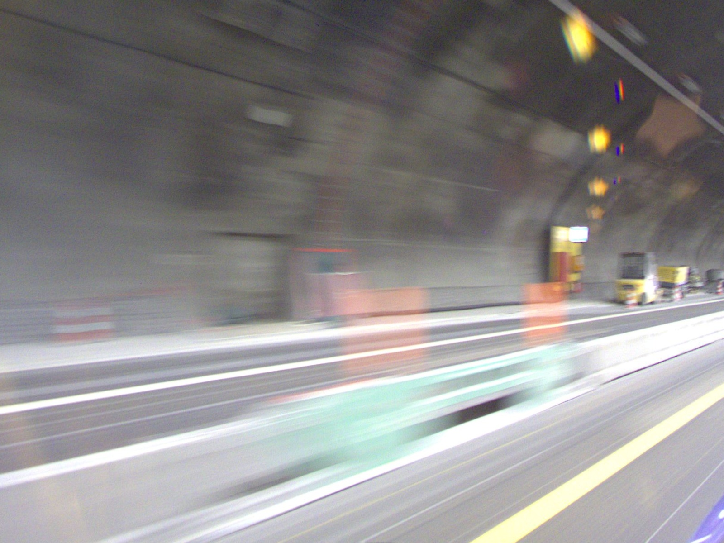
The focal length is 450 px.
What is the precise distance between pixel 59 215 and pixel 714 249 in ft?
136

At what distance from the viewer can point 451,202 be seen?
1445cm

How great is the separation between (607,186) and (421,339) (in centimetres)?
1485

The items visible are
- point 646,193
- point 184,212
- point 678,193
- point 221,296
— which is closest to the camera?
point 184,212

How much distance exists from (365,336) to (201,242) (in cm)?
407

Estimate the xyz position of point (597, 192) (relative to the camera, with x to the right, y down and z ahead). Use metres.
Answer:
(10.38, -3.34, 19.32)

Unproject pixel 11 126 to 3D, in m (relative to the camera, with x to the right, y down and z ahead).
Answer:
(-5.72, -2.29, 7.60)

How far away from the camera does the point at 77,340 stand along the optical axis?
798 centimetres

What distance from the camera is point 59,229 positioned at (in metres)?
8.35

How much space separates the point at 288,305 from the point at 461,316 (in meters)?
5.00

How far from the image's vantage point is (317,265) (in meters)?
11.7

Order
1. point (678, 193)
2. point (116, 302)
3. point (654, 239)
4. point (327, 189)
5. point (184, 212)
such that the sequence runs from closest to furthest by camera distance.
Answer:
point (116, 302), point (184, 212), point (327, 189), point (678, 193), point (654, 239)

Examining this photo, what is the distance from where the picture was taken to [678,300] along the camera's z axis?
20.0 meters

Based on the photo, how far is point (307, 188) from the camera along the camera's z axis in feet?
36.6

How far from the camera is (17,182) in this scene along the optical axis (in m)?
7.89

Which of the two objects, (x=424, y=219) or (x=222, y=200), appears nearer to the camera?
(x=222, y=200)

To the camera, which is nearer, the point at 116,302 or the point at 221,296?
the point at 116,302

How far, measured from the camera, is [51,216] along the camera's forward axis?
8.26m

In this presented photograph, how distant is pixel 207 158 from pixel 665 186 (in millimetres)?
22831

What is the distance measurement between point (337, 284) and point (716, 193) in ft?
89.5

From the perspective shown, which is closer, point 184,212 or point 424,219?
point 184,212

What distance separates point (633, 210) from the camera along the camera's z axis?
22.4 m

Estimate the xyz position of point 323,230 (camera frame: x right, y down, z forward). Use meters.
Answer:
(-1.00, -1.03, 11.76)
